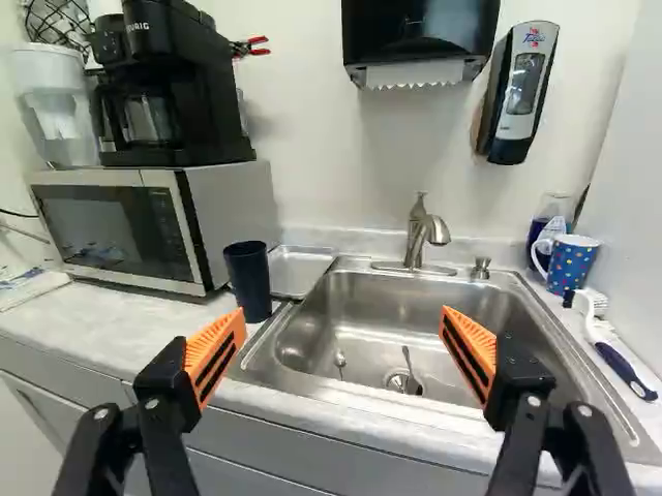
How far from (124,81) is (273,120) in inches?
14.94

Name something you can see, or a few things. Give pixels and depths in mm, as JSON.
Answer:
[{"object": "stainless-steel sink", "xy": [414, 298], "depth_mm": 738}, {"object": "shallow silver metal tray", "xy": [301, 270], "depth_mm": 772}, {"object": "pale marbled desk", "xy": [114, 332], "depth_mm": 512}]

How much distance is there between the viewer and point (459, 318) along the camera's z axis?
154 millimetres

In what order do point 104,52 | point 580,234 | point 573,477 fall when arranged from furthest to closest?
point 580,234, point 104,52, point 573,477

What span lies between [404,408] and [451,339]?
25.8 cm

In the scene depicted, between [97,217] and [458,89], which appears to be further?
[458,89]

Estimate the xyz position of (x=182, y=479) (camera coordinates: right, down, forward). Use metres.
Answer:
(-0.052, 0.073, 0.078)

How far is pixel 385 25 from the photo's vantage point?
0.464m

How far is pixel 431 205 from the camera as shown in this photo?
78.8 cm

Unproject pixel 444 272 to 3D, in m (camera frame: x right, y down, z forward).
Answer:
(0.315, 0.043, 0.743)

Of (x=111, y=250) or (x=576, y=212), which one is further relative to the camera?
(x=576, y=212)

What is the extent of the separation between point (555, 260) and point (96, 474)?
80.9 cm

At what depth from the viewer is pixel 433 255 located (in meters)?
0.815

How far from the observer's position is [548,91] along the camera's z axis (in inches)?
23.78

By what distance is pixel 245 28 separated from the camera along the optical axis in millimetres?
715

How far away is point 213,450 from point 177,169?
542 millimetres

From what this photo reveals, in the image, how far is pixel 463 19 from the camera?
437 mm

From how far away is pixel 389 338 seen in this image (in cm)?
76.2
